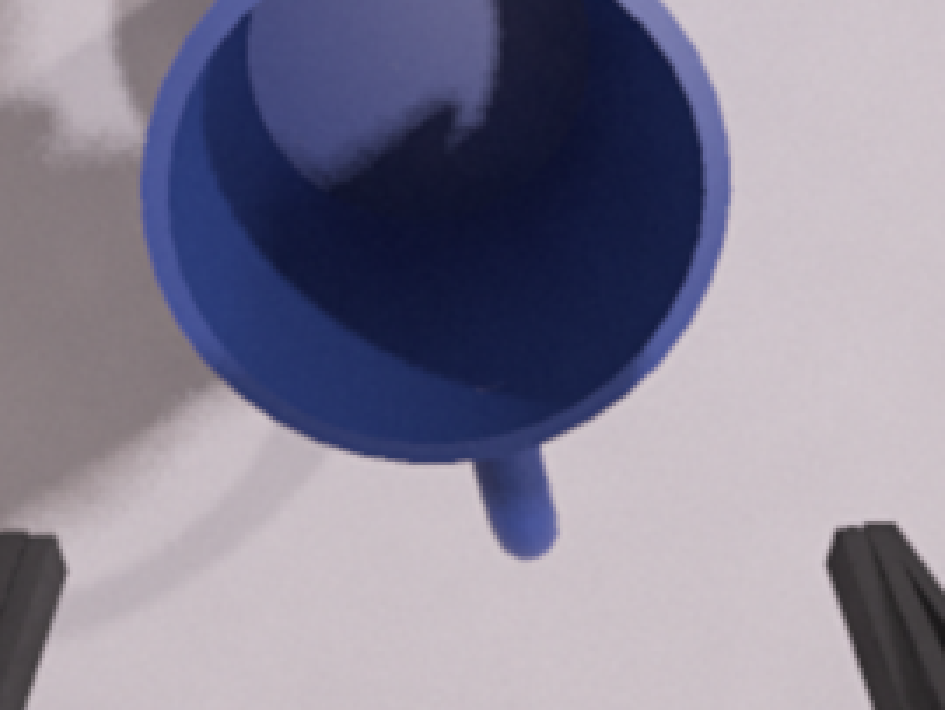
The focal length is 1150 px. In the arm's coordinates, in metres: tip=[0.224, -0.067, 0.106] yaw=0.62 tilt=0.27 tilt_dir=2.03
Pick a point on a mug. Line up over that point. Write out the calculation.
Mug: pixel (435, 180)
Where the gripper would land: (414, 132)
Offset right in the picture ≈ 0.004 m
Offset up in the picture ≈ -0.010 m
Picture right, in the arm's axes = (cos(yaw), sin(yaw)) = (cos(0.62), sin(0.62)) = (0.814, 0.581)
Picture up, in the arm's axes = (-sin(yaw), cos(yaw)) = (-0.581, 0.814)
Move = offset right * picture right + offset up * picture up = 0.004 * (0.814, 0.581) + (-0.010) * (-0.581, 0.814) = (0.009, -0.006) m
Goal = tip + move = (0.224, -0.067) + (0.009, -0.006) = (0.233, -0.073) m
Length of the move = sqrt(0.009^2 + (-0.006)^2) = 0.011 m
Lined up to begin with (within 0.02 m)? 0.011 < 0.02, so yes
